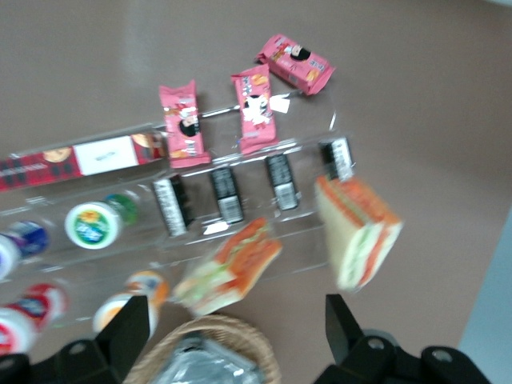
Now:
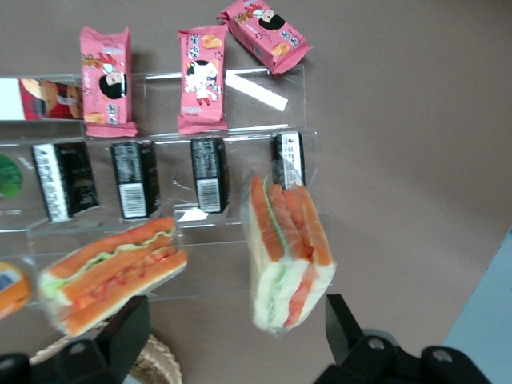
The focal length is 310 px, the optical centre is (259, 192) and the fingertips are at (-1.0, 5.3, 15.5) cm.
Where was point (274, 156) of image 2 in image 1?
[327, 159]
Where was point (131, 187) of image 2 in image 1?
[228, 200]
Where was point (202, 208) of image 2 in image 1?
[282, 207]
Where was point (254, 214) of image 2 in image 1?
[331, 201]
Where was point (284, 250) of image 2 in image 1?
[363, 220]
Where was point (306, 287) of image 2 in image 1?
[379, 245]
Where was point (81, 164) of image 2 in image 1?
[182, 190]
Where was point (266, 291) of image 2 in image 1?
[352, 253]
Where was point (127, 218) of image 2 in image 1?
[229, 224]
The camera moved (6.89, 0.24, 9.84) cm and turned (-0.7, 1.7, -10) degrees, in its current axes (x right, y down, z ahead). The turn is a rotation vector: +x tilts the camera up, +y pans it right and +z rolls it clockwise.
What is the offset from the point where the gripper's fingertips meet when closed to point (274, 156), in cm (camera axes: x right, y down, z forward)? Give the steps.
Same point in image 1: (327, 159)
Lens distortion: small
With the camera's turn undone = (327, 159) rotated by (0.7, -1.7, 10) degrees = (323, 167)
Disparity in x = 323 − 274 = 49 px
Pixels from centre = 323 − 259 = 64 px
Depth = (focal length × move right − pixels from centre × move ahead) / disparity = (310 × 6.89 − 64 × 9.84) / 49 = (2135.9 − 629.76) / 49 = 1506.14 / 49 = 30.7 cm
Right of the camera = (x − centre x) × depth / focal length = (274 − 259) × 30.7 / 310 = 1.5 cm
Down from the camera = (y − centre y) × depth / focal length = (156 − 192) × 30.7 / 310 = -3.6 cm
From the fingertips = (right, down, depth) − fingertips = (1.5, -3.6, 30.7) − (-1.0, 5.3, 15.5) = (2.5, -8.9, 15.2) cm
Between the fingers? no
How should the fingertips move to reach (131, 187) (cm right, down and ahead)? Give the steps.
Same point in image 1: (228, 200)
Lens distortion: small
With the camera's turn undone = (228, 200) rotated by (0.7, -1.7, 10) degrees = (218, 190)
Disparity in x = 218 − 131 = 87 px
Pixels from centre = 218 − 259 = -41 px
Depth = (focal length × move right − pixels from centre × move ahead) / disparity = (310 × 6.89 − (-41) × 9.84) / 87 = (2135.9 − (-403.44)) / 87 = 2539.34 / 87 = 29.2 cm
Right of the camera = (x − centre x) × depth / focal length = (131 − 259) × 29.2 / 310 = -12.1 cm
Down from the camera = (y − centre y) × depth / focal length = (187 − 192) × 29.2 / 310 = -0.5 cm
From the fingertips = (right, down, depth) − fingertips = (-12.1, -0.5, 29.2) − (-1.0, 5.3, 15.5) = (-11.1, -5.8, 13.7) cm
Between the fingers? no
